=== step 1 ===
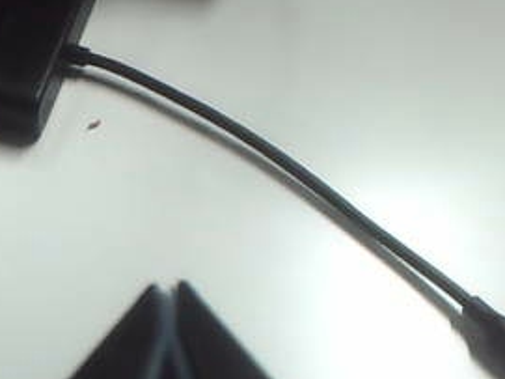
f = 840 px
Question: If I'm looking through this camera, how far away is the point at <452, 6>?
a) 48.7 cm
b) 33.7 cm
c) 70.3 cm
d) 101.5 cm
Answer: b

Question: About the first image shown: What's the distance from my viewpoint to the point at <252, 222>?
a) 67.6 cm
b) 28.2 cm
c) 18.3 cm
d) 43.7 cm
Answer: b

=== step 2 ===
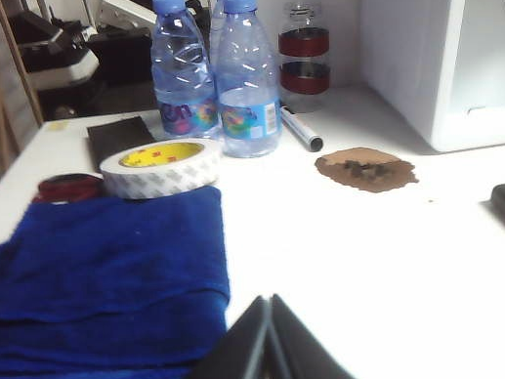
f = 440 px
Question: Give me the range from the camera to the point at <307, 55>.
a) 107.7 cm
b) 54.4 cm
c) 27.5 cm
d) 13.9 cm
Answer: b

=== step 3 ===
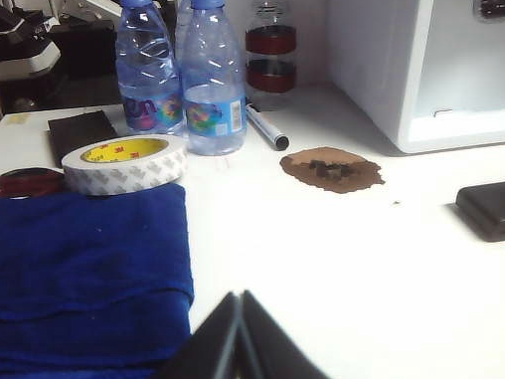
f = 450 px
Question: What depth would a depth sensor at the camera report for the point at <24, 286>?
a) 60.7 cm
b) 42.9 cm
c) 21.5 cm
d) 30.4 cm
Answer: d

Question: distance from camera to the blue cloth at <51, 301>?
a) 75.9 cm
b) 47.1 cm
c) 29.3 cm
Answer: c

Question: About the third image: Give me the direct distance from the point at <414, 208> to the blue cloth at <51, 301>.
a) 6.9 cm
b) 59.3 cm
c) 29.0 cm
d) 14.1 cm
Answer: c

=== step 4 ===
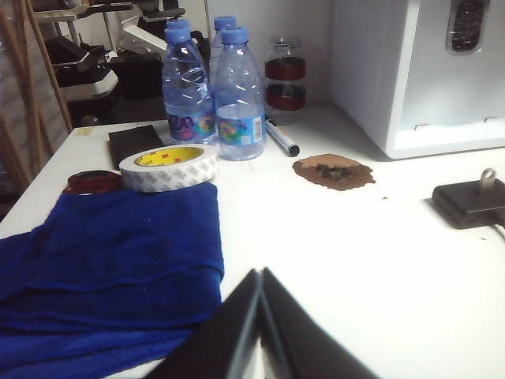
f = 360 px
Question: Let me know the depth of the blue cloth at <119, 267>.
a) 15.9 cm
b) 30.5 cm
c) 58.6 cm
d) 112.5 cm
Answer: b

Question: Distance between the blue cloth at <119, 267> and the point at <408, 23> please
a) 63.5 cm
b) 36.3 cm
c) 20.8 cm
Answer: b

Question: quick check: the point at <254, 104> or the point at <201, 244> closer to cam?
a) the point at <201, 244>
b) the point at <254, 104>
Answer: a

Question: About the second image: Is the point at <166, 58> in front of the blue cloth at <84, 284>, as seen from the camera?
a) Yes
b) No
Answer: b

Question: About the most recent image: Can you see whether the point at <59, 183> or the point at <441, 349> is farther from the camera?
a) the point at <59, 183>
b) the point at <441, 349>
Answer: a

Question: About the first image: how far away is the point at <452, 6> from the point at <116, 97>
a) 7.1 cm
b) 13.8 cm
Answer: b

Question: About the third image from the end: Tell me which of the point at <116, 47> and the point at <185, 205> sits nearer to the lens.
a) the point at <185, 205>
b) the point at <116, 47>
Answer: a

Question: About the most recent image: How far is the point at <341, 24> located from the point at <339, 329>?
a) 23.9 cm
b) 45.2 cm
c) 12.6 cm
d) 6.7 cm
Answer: b

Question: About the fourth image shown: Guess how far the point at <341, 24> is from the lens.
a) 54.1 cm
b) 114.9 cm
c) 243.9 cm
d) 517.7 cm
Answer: a

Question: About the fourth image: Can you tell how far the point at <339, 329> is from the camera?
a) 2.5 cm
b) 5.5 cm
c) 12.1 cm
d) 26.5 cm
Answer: d

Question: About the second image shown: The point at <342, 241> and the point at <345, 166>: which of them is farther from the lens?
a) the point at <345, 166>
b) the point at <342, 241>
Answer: a

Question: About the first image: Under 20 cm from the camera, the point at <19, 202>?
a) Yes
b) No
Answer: b

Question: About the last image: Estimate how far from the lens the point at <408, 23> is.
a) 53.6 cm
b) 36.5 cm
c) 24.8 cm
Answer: b

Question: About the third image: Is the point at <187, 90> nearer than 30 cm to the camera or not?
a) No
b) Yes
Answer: a

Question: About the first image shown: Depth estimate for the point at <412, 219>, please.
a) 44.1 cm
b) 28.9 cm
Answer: b

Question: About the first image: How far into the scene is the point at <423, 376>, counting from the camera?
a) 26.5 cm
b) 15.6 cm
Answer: a

